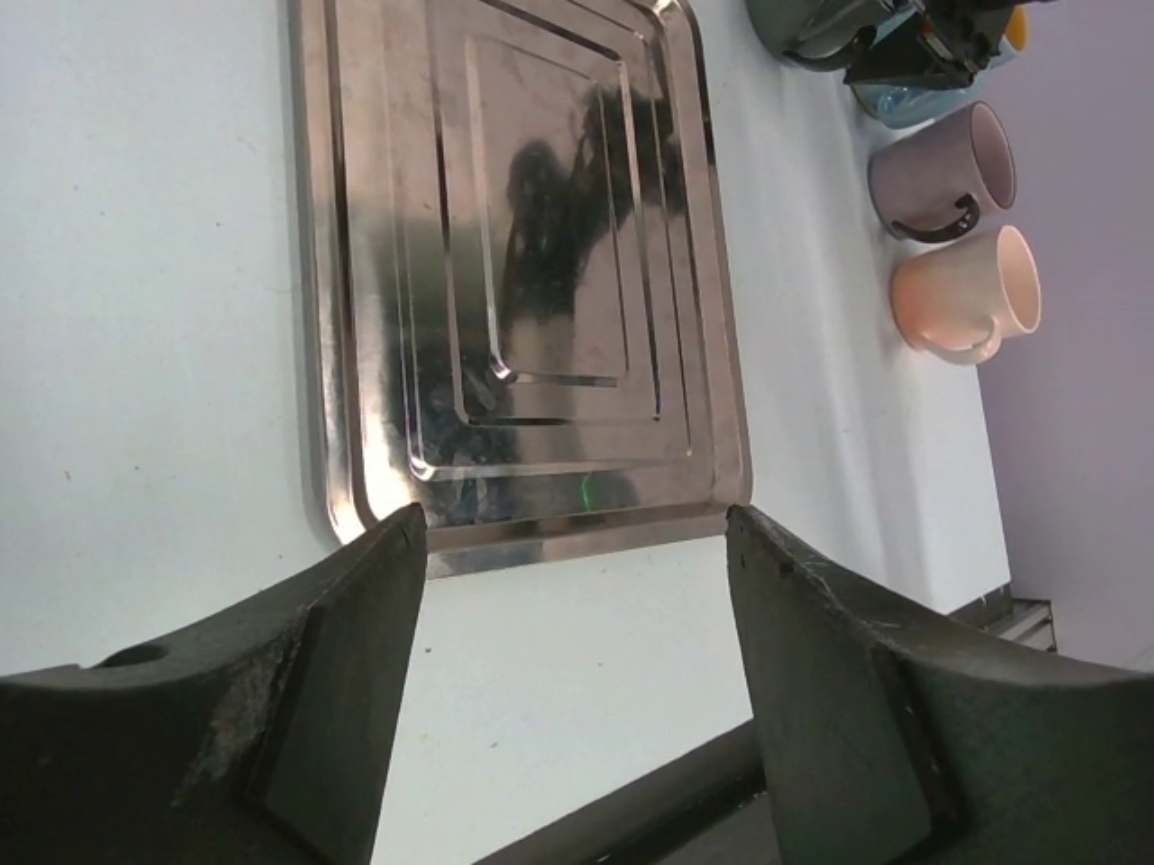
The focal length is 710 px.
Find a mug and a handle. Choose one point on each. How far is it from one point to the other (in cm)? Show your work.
Mug: at (967, 296), depth ≈ 54.3 cm
Handle: at (940, 235), depth ≈ 56.4 cm
Difference across the image ≈ 5.5 cm
Depth difference = 56.4 - 54.3 = 2.1 cm
Total distance = √(difference across the image² + depth difference²) = √(5.5² + 2.1²) = 5.9 cm
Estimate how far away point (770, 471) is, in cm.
45.4
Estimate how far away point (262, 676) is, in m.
0.076
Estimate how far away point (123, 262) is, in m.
0.235
